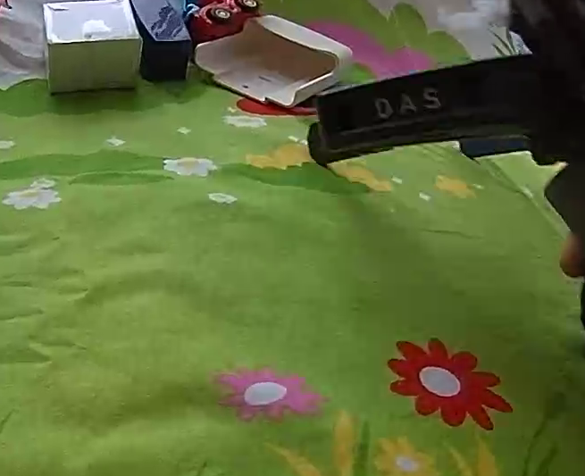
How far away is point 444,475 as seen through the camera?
13.2 cm

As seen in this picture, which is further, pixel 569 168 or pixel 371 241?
pixel 371 241

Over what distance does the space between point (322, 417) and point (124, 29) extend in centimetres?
20.5

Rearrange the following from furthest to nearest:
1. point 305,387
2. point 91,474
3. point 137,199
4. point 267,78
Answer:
point 267,78 > point 137,199 > point 305,387 > point 91,474

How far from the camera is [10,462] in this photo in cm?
10.5

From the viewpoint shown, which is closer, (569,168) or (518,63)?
(518,63)

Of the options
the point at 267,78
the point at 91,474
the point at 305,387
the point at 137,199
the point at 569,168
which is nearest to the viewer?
the point at 91,474

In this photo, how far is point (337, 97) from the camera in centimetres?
17.9

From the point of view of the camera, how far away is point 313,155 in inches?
9.57

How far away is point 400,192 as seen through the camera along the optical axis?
0.241m

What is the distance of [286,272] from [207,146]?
8.2 cm

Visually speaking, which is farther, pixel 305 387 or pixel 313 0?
pixel 313 0

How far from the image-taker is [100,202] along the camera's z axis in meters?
0.189

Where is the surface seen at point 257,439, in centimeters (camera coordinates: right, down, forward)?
(-0.7, 4.8, 12.7)

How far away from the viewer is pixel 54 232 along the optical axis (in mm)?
172

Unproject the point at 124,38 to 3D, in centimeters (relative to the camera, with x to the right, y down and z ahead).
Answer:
(-7.3, -9.9, 24.6)

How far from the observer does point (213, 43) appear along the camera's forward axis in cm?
29.6

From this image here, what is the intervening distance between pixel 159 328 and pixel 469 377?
9.6cm

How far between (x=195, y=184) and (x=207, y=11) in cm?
13.9

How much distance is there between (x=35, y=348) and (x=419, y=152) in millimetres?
214

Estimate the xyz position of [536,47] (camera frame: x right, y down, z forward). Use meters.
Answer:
(0.072, -0.056, 0.140)

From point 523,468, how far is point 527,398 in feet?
0.089

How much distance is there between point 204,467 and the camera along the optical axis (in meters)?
0.117
